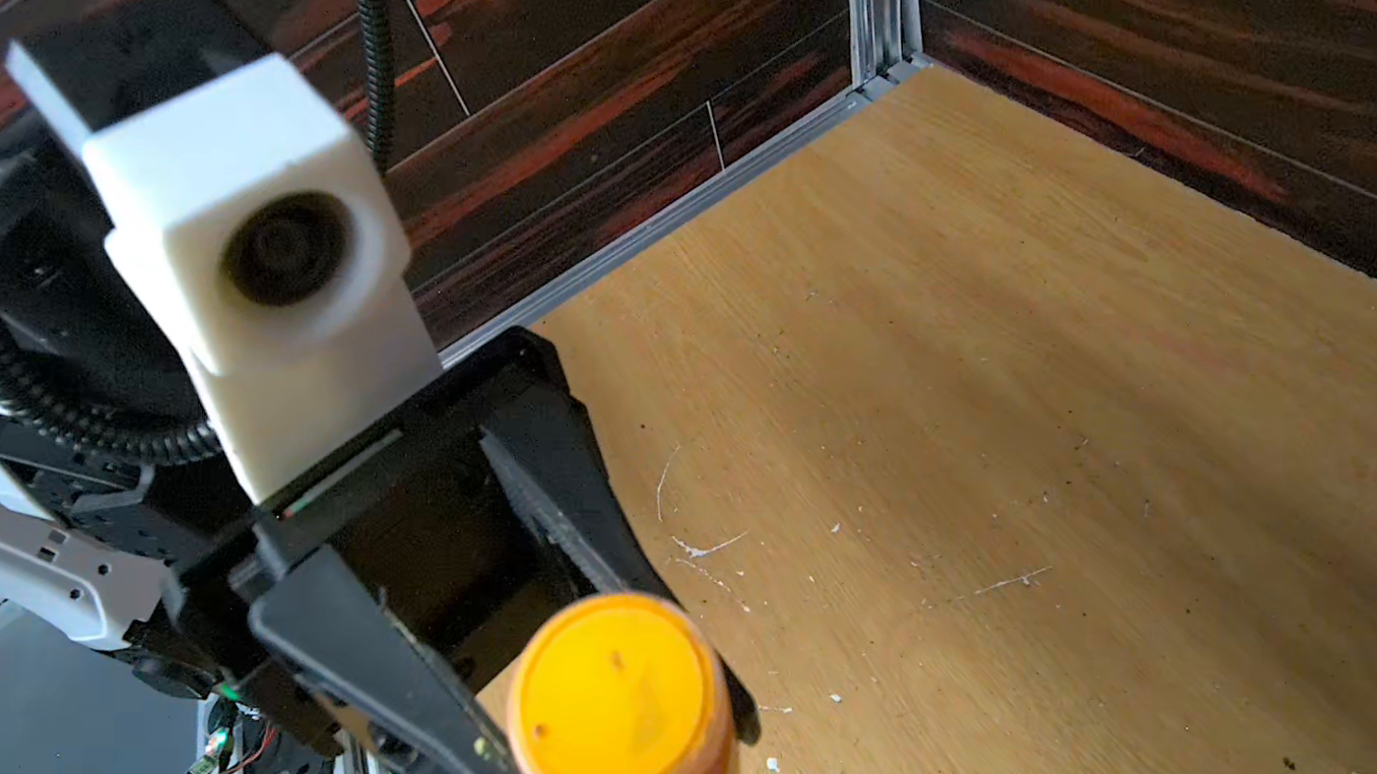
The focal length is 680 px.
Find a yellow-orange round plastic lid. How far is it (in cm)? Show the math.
Position in the image: (617, 664)
Edge pixels: (530, 758), (694, 630)
Apparent span = √((694 - 530)² + (758 - 630)²) = 208 px
Actual span ≈ 3.1 cm
Distance from the camera = focal length × actual span / apparent span = 680 × 3.1 / 208 = 10.1 cm
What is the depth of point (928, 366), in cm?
50.0
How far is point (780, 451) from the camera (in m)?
0.510
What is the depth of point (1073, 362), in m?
0.459
